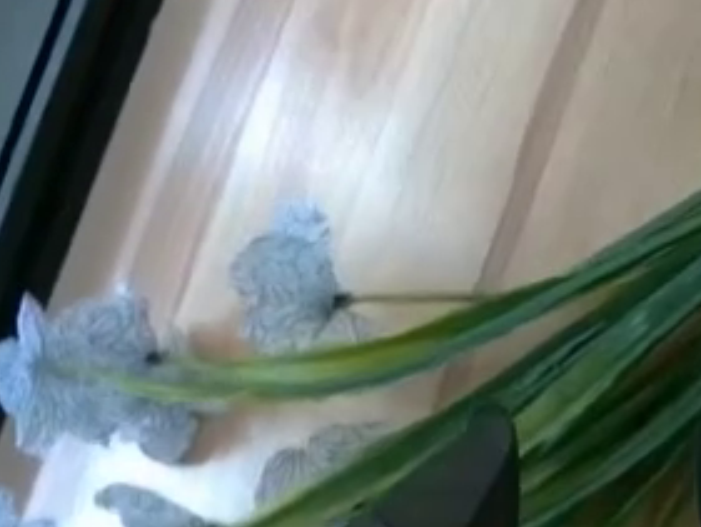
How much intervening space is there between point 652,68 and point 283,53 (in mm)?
100

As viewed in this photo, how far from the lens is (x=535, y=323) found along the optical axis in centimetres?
13.9

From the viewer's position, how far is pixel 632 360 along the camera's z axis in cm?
11.6

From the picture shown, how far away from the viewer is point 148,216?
23.3 cm

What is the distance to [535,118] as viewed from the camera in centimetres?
16.1

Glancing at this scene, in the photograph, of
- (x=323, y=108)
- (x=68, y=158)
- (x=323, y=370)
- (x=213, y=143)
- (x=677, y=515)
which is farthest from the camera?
(x=68, y=158)

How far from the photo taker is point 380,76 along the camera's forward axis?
0.190 m

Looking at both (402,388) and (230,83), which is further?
(230,83)

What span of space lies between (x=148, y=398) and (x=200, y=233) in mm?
45

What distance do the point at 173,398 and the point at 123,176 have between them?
8.0cm

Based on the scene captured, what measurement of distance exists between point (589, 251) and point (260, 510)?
75mm

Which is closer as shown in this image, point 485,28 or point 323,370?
point 323,370

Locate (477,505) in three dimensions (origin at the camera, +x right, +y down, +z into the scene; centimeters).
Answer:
(1.2, 2.3, 7.5)

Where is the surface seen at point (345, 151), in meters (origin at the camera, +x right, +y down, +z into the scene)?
(0.000, -0.026, 0.192)

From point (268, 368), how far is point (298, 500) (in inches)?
1.09

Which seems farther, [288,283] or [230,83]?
[230,83]

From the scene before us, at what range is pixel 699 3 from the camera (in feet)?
0.469

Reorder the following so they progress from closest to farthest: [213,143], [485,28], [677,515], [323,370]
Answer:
[677,515], [323,370], [485,28], [213,143]

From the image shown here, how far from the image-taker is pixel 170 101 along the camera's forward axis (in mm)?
238

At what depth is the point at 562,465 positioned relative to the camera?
0.119 m

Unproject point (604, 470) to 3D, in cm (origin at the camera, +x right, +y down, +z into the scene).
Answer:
(3.8, 3.1, 11.6)

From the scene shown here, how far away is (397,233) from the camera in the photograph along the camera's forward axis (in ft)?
0.580

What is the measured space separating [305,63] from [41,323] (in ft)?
0.275
